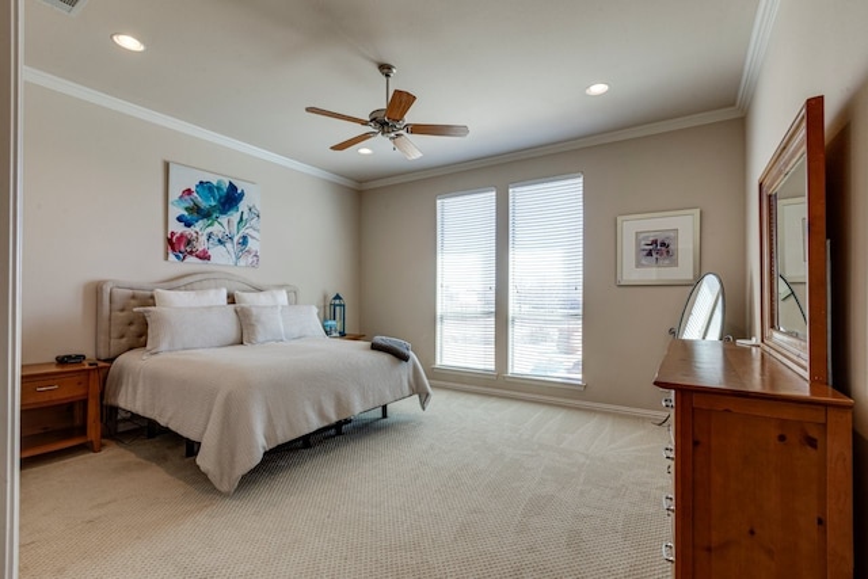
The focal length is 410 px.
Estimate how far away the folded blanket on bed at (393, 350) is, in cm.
352.0
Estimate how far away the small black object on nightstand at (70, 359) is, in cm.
300.5
